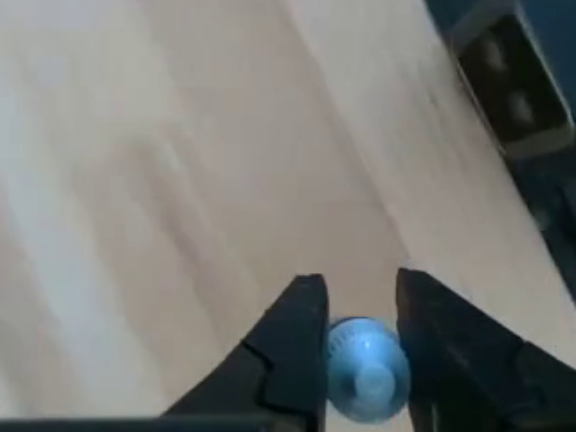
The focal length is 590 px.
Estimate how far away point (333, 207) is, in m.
0.192
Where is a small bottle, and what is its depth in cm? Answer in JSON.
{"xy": [364, 369], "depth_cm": 8.7}
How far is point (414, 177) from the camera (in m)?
0.194
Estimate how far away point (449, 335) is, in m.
0.078
